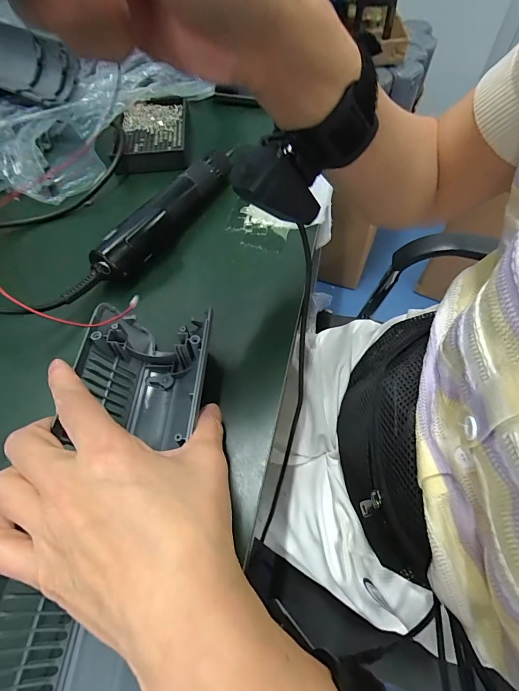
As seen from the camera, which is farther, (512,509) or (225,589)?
(512,509)

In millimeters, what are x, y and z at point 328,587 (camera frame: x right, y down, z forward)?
(79, 278, 417)

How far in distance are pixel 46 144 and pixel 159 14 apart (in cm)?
44.3

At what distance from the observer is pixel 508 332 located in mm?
192

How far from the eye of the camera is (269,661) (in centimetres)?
12.7

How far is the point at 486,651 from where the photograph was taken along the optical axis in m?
0.26

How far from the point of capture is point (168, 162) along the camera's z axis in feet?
1.47

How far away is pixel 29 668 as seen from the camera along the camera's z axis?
0.598 ft

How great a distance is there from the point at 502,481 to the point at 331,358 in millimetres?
234

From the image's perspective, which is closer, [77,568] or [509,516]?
[77,568]

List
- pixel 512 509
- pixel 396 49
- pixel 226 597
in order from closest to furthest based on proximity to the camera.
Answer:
pixel 226 597
pixel 512 509
pixel 396 49

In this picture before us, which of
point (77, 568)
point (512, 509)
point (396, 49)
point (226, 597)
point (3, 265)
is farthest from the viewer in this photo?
point (396, 49)

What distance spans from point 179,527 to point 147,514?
15mm

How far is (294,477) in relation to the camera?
0.43 metres

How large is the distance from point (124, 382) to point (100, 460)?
0.12 m

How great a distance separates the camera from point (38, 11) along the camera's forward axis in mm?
128

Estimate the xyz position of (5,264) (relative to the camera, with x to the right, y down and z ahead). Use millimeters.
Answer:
(-288, -92, 412)

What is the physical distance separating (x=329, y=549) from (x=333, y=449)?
0.339 ft

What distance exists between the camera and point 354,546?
1.188 feet

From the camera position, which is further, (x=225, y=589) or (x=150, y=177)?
(x=150, y=177)

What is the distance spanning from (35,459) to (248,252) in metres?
0.27

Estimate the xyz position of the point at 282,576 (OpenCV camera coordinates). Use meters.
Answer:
(0.031, 0.304, 0.478)

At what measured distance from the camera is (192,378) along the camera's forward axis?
0.29 m
